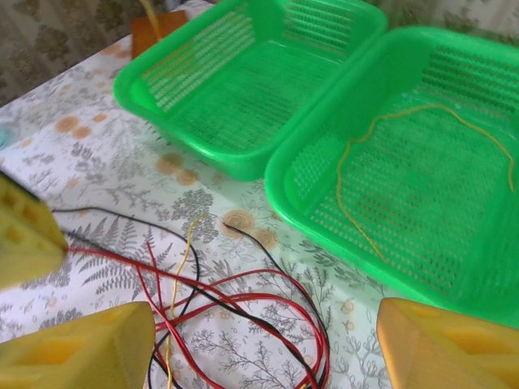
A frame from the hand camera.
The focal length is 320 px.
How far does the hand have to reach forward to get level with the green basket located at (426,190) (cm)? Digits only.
30

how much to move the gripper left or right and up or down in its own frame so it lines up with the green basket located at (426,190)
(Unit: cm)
21 to the right, 9 down

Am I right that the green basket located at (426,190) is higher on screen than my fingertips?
yes

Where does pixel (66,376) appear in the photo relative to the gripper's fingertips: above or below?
below

